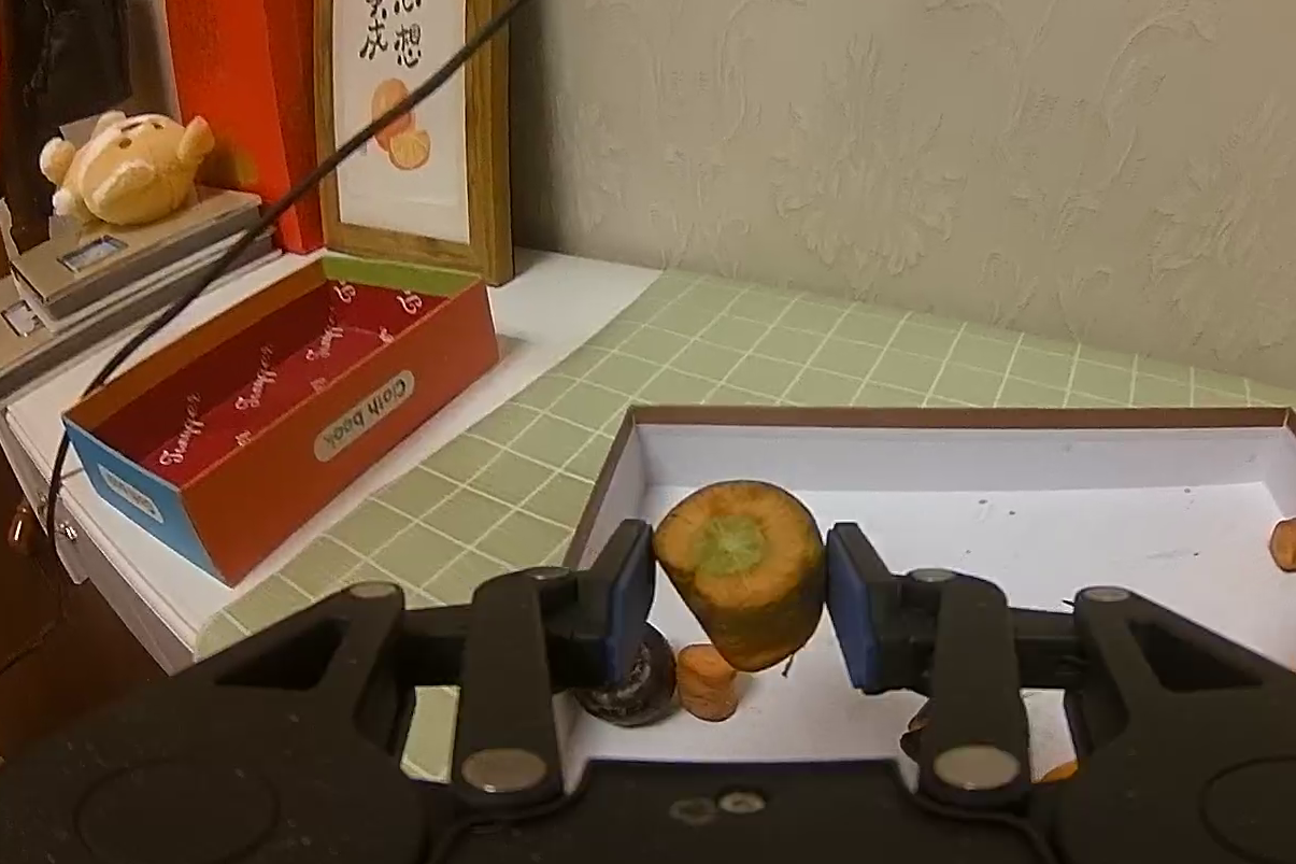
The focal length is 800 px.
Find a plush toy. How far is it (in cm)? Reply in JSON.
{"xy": [124, 165], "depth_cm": 58.4}
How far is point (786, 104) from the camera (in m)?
0.535
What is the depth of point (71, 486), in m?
0.378
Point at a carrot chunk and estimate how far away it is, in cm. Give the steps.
Location: (742, 574)
Endpoints: (690, 610), (816, 524)
Span in the image = √((816 - 690)² + (610 - 524)²) = 153 px
Physical span ≈ 2.8 cm
Distance from the camera = focal length × physical span / span in the image = 800 × 2.8 / 153 = 14.6 cm
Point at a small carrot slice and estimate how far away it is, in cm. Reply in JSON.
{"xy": [710, 681], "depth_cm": 25.7}
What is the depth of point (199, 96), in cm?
69.0
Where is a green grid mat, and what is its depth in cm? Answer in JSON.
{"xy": [871, 353], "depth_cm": 47.9}
